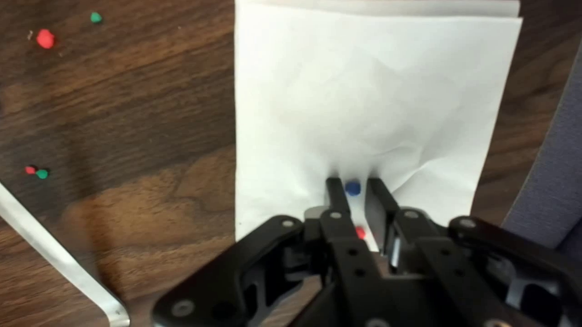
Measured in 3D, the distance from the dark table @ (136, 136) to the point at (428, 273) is 140 millimeters.
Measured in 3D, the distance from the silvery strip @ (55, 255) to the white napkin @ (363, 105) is 166 millimeters.
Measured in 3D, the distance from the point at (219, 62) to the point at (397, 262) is 113 millimeters.
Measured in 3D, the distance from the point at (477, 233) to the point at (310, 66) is 94 millimeters.
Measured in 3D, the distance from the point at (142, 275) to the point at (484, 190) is 194 millimeters.
